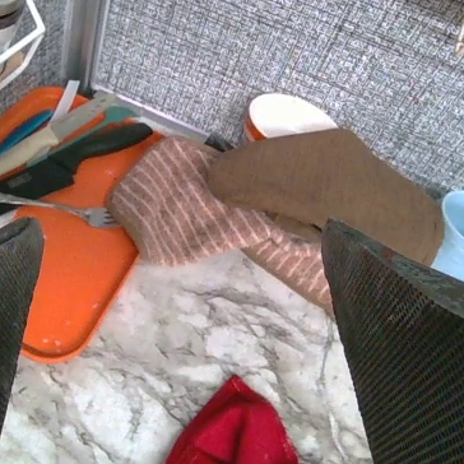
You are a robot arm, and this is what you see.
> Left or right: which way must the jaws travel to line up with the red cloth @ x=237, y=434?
right
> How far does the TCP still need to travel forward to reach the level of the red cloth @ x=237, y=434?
Something like 0.5 cm.
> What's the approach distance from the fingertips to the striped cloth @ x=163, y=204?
21.9 cm.
